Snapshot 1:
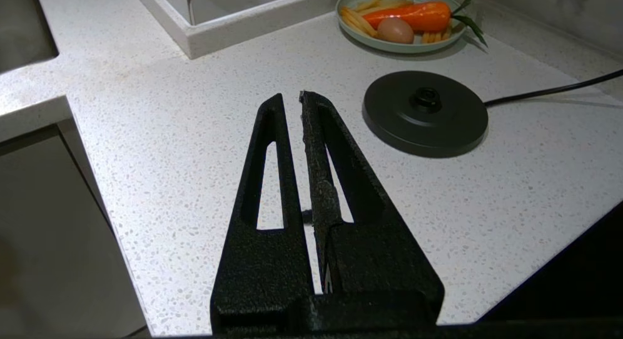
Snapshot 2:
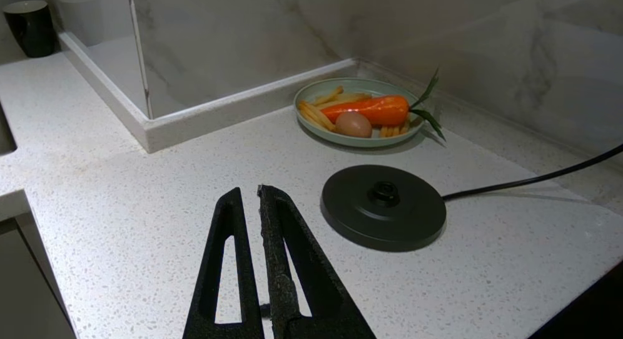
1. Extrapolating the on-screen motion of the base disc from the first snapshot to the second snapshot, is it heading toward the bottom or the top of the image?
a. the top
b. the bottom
b
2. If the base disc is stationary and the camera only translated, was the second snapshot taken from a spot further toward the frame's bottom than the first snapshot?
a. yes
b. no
b
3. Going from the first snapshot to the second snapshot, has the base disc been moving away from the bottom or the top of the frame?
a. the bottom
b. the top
b
